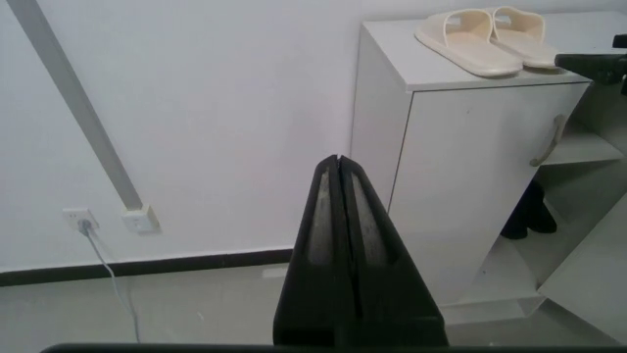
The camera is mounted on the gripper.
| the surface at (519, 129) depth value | 15.6 inches |
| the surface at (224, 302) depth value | 30.8 inches |
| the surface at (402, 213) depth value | 18.1 inches |
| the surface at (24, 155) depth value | 22.4 inches |
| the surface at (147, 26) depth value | 18.6 inches |
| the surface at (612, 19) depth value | 21.0 inches |
